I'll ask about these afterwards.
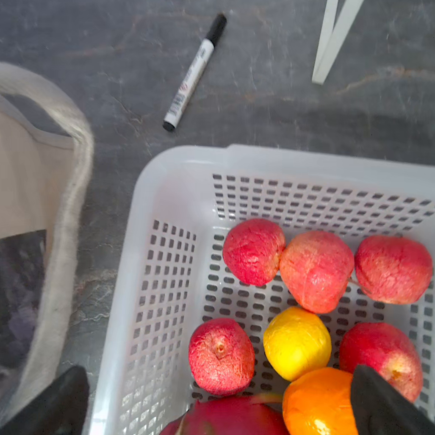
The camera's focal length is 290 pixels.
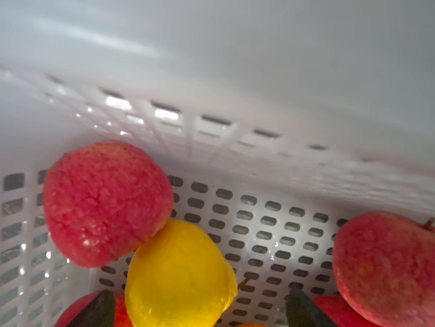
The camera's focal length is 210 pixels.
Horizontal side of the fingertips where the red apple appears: left
